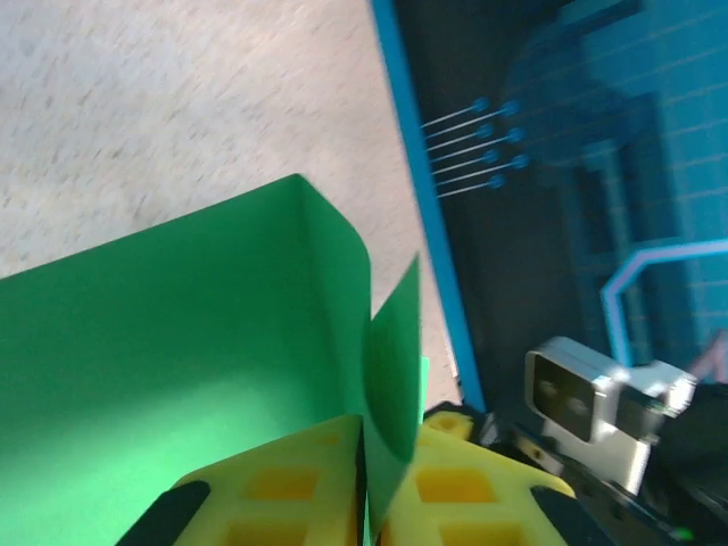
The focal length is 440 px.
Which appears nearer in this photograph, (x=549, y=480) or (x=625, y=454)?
(x=549, y=480)

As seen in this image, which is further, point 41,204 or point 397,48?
point 397,48

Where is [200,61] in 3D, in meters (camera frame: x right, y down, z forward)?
(-0.138, -0.178, 0.372)

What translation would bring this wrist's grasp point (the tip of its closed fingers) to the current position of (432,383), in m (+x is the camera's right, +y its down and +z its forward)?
(0.093, 0.117, 0.510)

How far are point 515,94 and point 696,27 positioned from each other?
0.657 ft

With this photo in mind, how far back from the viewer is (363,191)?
532mm

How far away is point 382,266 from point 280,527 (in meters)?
0.492

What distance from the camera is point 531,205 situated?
62.5 cm

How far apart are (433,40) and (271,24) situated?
30.1cm

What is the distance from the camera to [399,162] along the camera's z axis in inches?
23.96

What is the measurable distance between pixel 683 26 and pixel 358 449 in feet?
2.043

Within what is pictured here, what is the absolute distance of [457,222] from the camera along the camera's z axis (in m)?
0.693

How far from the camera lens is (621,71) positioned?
1.737 feet

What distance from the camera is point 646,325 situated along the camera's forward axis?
1.890ft

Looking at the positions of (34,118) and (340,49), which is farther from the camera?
(340,49)

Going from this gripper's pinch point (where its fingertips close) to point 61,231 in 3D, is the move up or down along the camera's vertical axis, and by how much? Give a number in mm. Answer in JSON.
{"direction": "up", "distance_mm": 60}

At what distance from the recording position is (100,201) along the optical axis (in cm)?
29.5

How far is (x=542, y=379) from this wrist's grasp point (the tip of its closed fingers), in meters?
0.182

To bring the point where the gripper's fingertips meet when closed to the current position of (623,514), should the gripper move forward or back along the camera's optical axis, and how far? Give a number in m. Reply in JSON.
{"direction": "forward", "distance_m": 0.119}

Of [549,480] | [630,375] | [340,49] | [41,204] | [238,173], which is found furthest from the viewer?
[340,49]

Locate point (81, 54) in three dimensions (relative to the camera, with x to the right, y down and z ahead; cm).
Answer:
(-19.2, -14.8, 29.7)

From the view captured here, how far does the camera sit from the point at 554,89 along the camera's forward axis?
0.575m

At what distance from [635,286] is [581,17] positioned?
344 millimetres

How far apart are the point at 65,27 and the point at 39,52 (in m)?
0.028

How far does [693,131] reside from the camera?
0.504 metres

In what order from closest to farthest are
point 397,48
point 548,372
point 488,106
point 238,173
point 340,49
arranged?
1. point 548,372
2. point 238,173
3. point 340,49
4. point 488,106
5. point 397,48

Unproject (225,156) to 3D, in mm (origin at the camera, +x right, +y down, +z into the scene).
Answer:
(-119, -100, 381)
